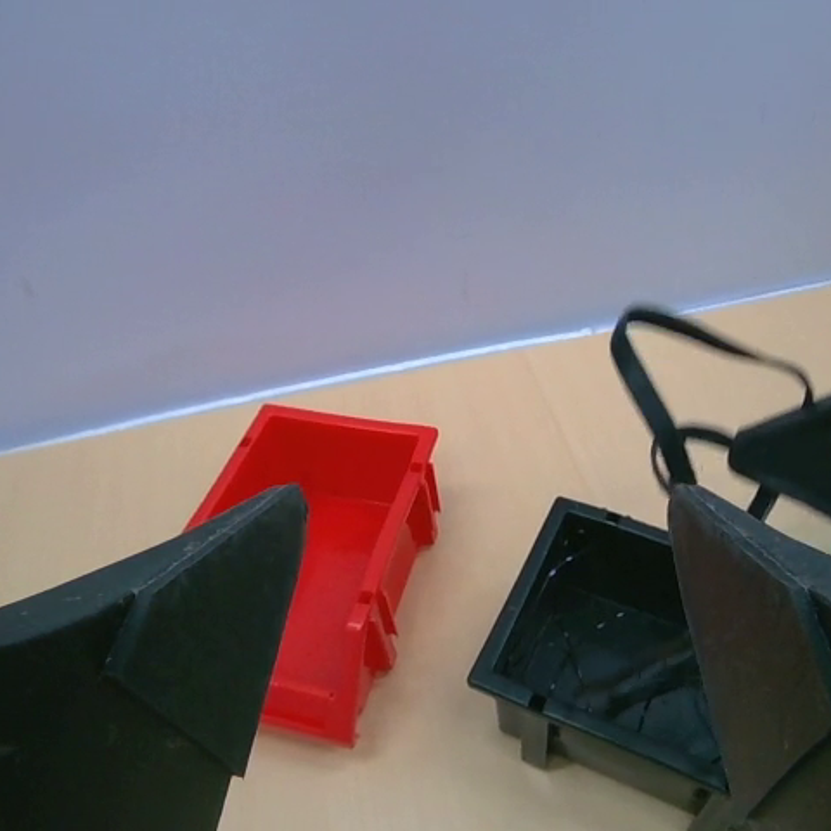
Which way should the black bin located at column 586, row 665 slide to reach the nearer side edge of the photo, right or left? right
Which direction of camera yaw, left or right, would bring the black bin located at column 586, row 665 closer to the middle of the image? right
